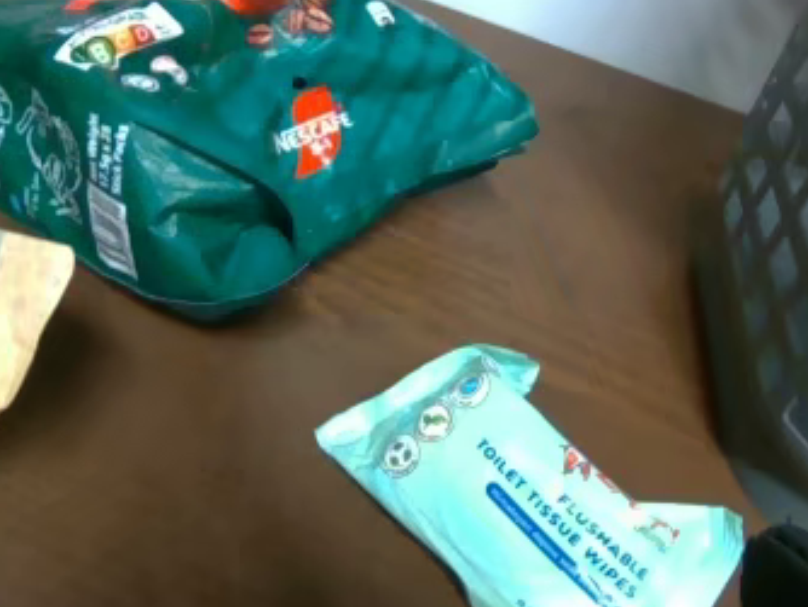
**Question:** In image space from the wrist cam, does the gripper go up or down toward the light blue wipes packet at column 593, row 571?
Options: up | down
**Answer:** down

**Question:** Depth to the light blue wipes packet, please.
Options: 0.955 m | 0.458 m | 1.990 m | 0.220 m
**Answer:** 0.220 m

**Question:** In this image, how far are the gripper's fingertips from the green snack bag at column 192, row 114?
Options: 0.047 m | 0.099 m | 0.209 m
**Answer:** 0.209 m

**Question:** If you want to line up with the light blue wipes packet, is it a left or a right move?
Options: right | left
**Answer:** right

